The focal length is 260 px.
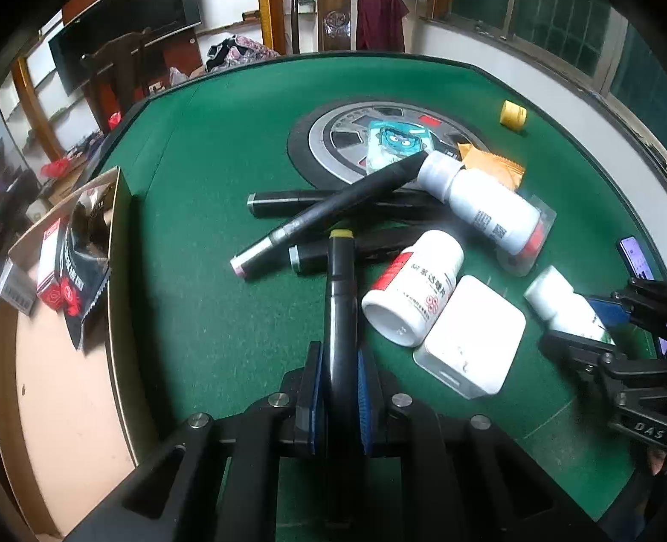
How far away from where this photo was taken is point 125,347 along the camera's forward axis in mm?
107

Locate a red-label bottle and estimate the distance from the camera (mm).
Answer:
[415,285], 107 mm

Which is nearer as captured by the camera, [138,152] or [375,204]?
[375,204]

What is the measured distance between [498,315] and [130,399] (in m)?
0.187

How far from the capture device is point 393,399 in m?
0.077

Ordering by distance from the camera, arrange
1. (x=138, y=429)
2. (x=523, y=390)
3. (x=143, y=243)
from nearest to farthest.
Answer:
(x=138, y=429), (x=523, y=390), (x=143, y=243)

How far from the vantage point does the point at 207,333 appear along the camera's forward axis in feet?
0.436

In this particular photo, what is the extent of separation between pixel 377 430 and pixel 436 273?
7.4cm

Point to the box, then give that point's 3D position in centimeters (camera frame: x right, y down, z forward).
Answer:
(118, 268), at (-14.1, -0.4, 13.0)

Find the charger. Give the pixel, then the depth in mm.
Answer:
[472, 337], 103 mm

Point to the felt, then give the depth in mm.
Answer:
(216, 175), 204 mm

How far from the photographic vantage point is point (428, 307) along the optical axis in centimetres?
10.6

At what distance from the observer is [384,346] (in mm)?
129

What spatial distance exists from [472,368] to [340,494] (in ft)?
0.281

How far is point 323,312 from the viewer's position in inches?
5.49

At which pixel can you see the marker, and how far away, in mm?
[342,290], 119 mm

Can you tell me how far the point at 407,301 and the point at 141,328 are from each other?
158 millimetres

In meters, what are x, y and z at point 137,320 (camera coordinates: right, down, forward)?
(-0.130, 0.031, 0.135)

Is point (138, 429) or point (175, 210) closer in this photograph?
point (138, 429)

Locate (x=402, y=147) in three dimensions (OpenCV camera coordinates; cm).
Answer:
(5.5, -10.0, 19.0)

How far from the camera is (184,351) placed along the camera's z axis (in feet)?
0.416

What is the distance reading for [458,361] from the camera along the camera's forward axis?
9.9 cm
